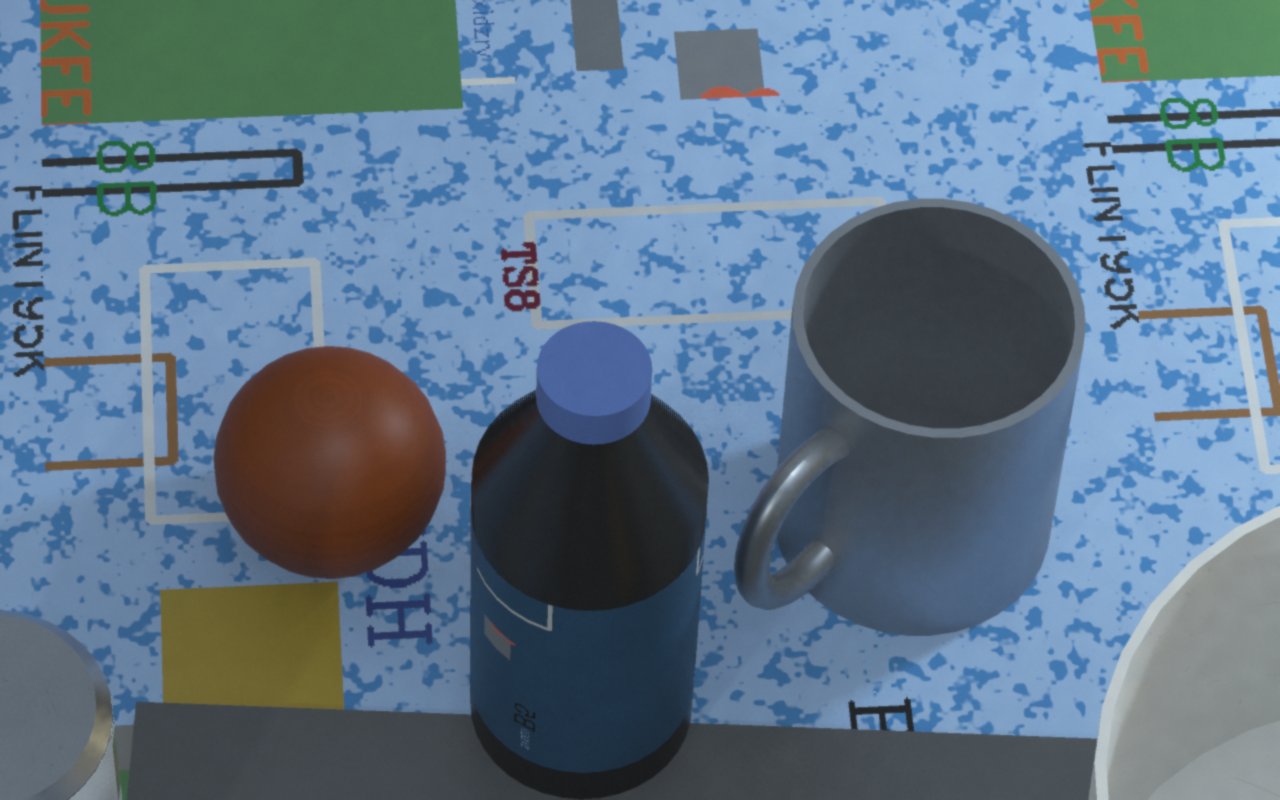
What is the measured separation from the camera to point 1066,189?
5.182 ft

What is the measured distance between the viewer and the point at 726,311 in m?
1.55

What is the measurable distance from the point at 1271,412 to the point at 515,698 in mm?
264

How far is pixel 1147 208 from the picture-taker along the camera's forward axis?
157.6 cm

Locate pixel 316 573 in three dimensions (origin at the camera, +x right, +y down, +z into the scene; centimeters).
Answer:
(-9.2, 4.9, 146.4)

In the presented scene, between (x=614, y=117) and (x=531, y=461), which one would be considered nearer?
(x=531, y=461)

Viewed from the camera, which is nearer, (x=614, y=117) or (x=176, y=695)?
(x=176, y=695)

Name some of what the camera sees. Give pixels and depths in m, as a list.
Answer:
- bottle (586,571): 1.354 m
- mug (928,358): 1.507 m

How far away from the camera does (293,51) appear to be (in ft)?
5.25

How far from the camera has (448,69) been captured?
1.60 meters

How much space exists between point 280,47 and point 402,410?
0.629 ft

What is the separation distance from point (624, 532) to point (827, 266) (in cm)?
13.1

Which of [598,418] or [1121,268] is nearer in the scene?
[598,418]

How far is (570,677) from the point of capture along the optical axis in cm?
139.7

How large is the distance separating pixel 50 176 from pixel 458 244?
12.7 centimetres

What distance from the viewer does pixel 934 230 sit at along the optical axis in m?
1.46

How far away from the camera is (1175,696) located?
1415 millimetres

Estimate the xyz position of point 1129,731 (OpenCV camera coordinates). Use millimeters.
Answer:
(133, 90, 1391)
